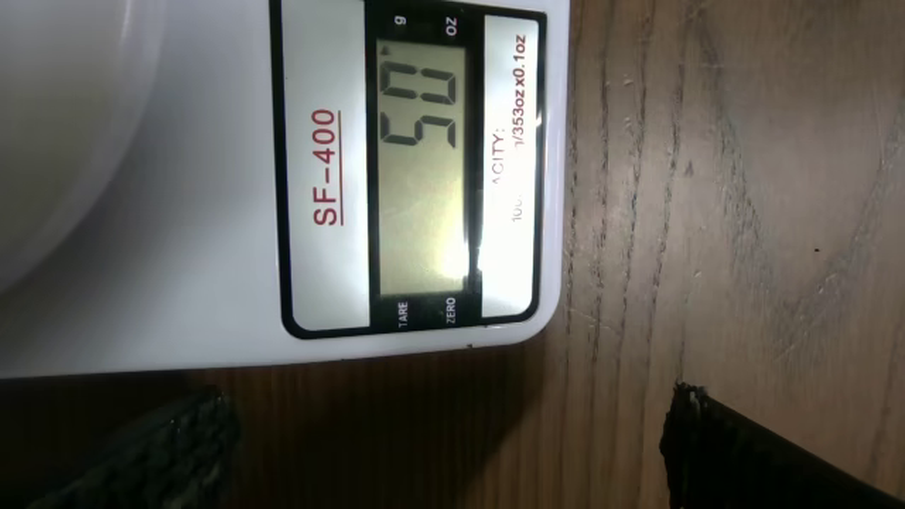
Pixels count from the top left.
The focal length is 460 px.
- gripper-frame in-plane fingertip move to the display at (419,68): Left 1 centimeter, up 7 centimeters
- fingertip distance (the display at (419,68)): 7 centimeters
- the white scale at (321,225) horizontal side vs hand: Left
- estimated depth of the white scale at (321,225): 9 centimeters
